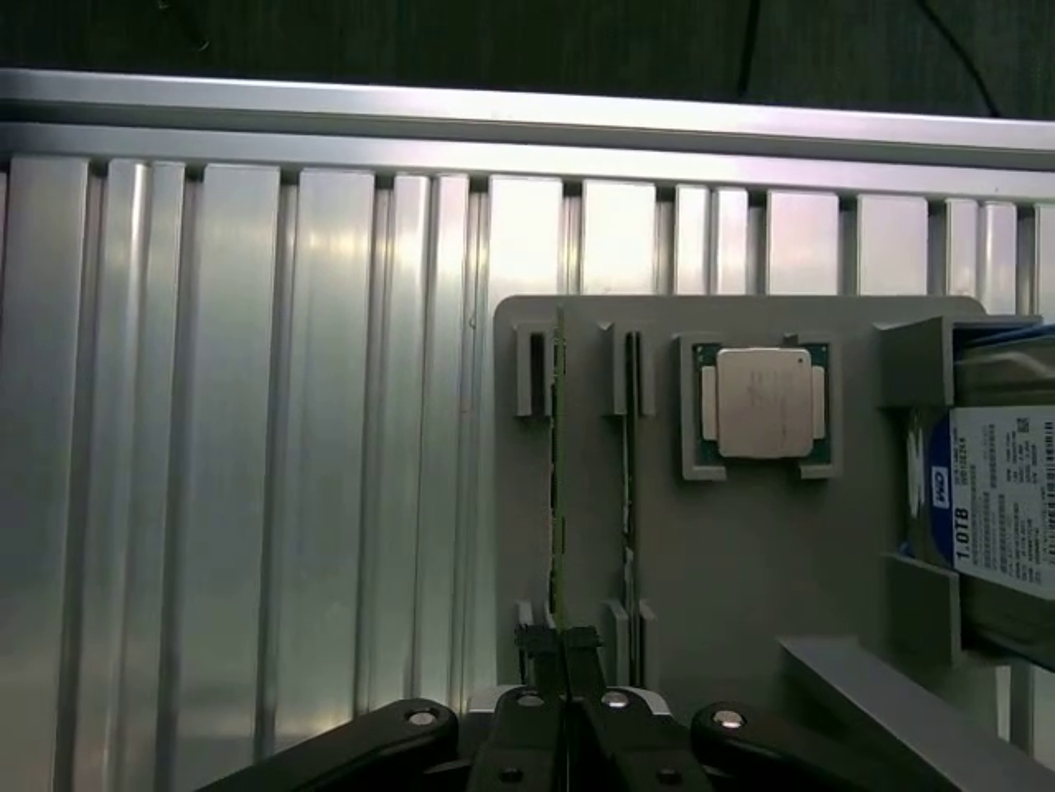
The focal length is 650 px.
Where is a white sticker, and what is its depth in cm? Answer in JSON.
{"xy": [1001, 452], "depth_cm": 21.1}
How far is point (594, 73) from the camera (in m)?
1.13
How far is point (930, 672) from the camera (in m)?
0.27
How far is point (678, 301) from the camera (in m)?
0.27
